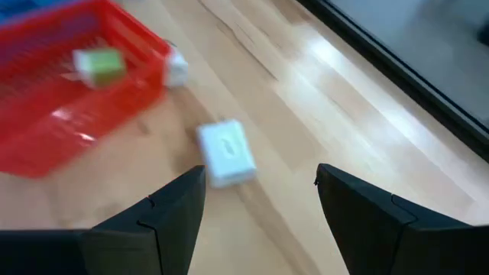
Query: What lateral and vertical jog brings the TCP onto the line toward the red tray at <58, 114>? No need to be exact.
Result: Left 14 cm, up 1 cm
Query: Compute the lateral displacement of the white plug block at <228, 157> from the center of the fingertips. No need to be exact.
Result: Left 2 cm
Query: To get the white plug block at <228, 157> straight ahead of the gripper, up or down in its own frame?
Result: Down
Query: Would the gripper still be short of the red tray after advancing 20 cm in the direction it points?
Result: No
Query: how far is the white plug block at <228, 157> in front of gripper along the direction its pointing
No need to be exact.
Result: 9 cm
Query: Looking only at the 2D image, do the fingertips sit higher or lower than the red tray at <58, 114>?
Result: Lower
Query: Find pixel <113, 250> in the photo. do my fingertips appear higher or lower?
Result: Higher
